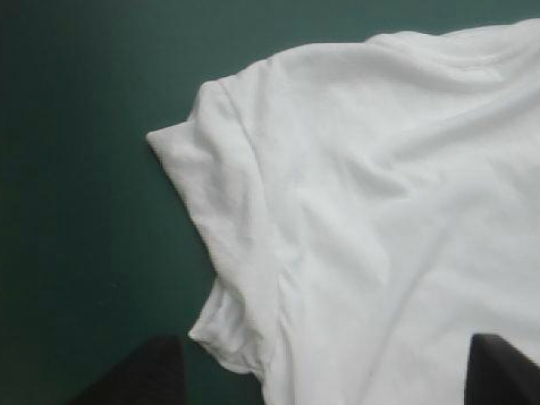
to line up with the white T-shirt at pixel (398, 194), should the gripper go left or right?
right
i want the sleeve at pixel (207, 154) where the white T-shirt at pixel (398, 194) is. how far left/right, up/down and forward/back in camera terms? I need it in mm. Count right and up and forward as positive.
(132, -25, 25)
